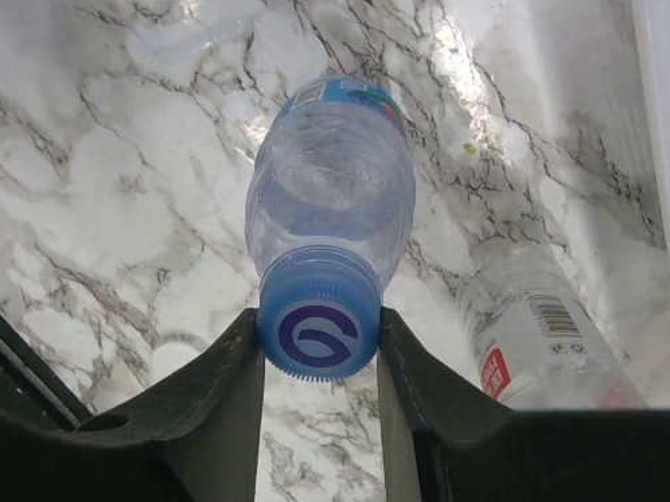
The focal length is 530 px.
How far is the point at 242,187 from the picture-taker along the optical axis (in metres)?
0.299

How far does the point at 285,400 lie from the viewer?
0.379m

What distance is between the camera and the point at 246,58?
26.4cm

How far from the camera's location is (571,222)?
0.294 meters

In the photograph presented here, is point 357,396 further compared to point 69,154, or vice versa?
point 357,396

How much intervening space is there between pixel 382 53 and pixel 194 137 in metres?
0.110

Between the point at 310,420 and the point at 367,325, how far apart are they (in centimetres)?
28.1

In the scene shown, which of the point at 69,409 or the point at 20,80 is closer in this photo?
the point at 20,80

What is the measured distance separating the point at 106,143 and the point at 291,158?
16.6 centimetres

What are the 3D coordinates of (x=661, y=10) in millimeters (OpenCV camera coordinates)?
(92, -68, 146)

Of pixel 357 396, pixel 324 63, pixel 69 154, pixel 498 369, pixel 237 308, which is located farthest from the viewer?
pixel 357 396

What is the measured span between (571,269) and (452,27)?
0.157m

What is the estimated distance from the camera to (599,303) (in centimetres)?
31.9

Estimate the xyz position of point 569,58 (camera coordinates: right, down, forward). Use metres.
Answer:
(0.114, -0.093, 0.252)

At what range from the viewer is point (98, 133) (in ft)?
0.949

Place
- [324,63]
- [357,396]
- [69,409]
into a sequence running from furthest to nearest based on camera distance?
[69,409] > [357,396] > [324,63]

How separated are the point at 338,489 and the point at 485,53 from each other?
341mm

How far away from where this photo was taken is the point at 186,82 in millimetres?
272

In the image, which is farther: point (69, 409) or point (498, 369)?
point (69, 409)

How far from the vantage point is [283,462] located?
412mm

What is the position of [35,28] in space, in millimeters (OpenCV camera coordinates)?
(-150, -111, 264)

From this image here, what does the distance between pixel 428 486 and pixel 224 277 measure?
281 mm

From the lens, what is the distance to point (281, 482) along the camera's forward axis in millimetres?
425
